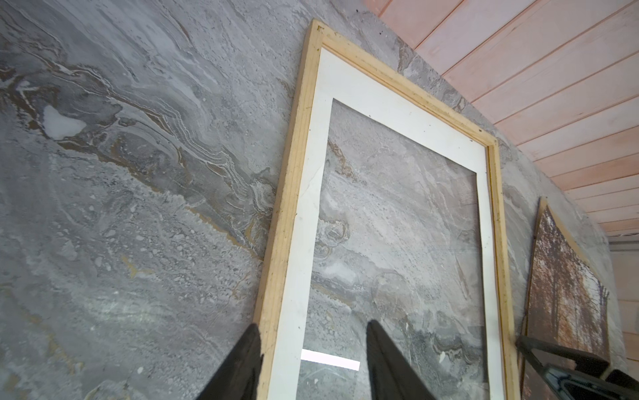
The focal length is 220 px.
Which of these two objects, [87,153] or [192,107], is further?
[192,107]

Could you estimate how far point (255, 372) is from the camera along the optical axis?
8.5cm

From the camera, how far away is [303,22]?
251 mm

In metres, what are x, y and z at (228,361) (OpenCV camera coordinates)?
(-0.028, 0.048, 0.074)

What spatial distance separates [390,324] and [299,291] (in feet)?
0.355

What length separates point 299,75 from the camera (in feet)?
0.737

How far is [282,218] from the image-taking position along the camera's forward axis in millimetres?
182

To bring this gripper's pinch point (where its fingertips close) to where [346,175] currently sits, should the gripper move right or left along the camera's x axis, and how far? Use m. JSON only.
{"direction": "right", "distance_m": 0.037}

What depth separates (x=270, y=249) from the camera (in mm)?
176

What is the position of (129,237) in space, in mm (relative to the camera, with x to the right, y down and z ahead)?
(-122, 20, 149)

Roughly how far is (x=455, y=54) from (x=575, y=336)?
0.497m

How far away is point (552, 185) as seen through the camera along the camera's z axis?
1.573 ft

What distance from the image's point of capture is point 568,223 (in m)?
0.482

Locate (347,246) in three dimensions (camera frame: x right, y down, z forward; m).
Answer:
(0.035, 0.038, 0.223)

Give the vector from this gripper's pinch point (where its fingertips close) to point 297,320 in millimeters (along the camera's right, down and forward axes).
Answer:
(-12, 38, 93)

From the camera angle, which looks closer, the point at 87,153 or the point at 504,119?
the point at 87,153

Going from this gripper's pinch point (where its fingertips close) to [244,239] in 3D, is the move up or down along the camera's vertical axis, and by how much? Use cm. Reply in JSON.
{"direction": "up", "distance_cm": 2.6}

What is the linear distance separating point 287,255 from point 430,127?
269 mm

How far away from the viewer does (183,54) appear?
186 mm

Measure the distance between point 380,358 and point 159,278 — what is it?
0.149 metres

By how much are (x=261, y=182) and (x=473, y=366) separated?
323 mm

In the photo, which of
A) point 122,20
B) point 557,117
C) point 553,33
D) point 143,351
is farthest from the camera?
point 557,117

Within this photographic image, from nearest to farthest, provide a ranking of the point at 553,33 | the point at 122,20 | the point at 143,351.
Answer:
the point at 143,351 → the point at 122,20 → the point at 553,33

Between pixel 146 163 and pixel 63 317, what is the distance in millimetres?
97

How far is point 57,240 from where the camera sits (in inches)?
5.28

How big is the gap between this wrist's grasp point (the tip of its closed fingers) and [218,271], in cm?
10.2

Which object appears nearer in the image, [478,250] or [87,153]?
[87,153]
